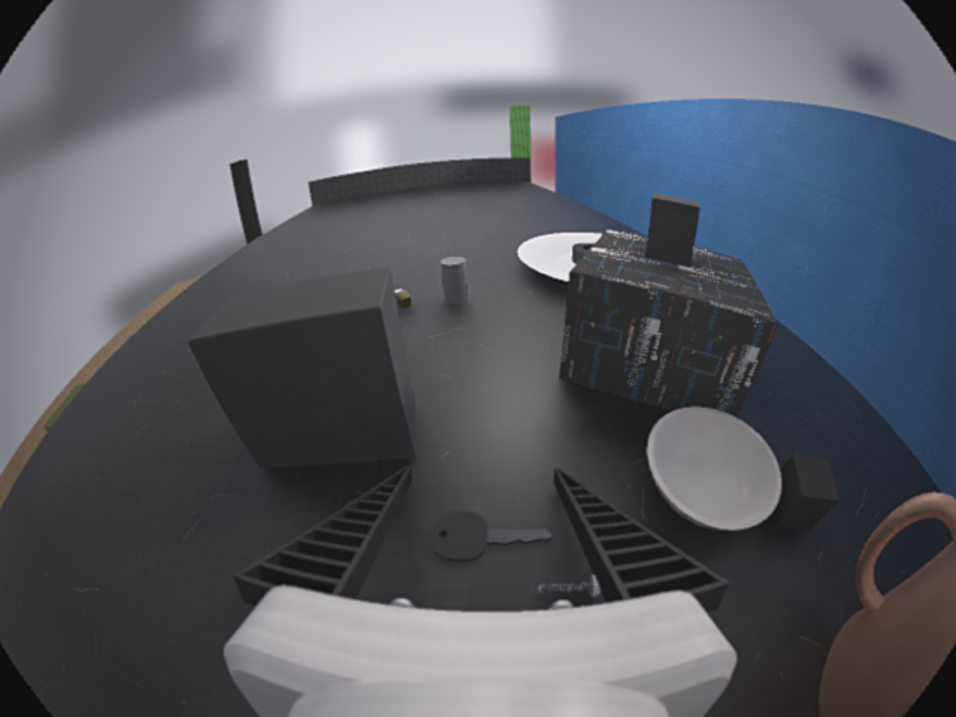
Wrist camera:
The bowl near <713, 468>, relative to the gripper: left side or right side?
right
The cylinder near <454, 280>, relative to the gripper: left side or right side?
left
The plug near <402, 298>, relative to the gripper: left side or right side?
left
